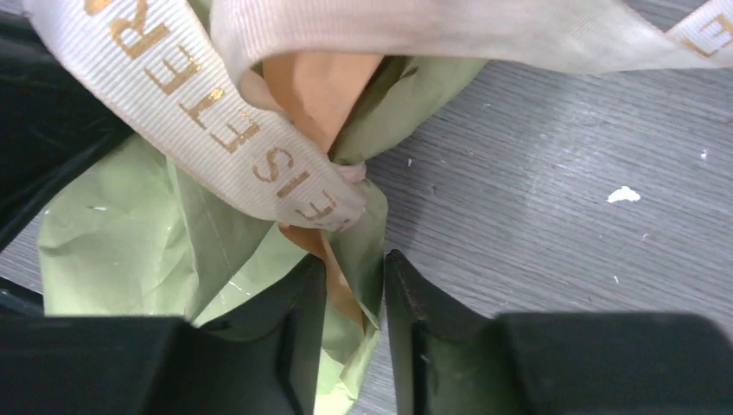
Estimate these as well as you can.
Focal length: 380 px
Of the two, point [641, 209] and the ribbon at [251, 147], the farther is point [641, 209].
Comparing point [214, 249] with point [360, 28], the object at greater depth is point [214, 249].
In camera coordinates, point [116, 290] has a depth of 130 millimeters.
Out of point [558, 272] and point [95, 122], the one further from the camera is point [558, 272].
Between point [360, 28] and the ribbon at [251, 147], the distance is 35 millimeters.
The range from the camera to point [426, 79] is 102 millimeters.
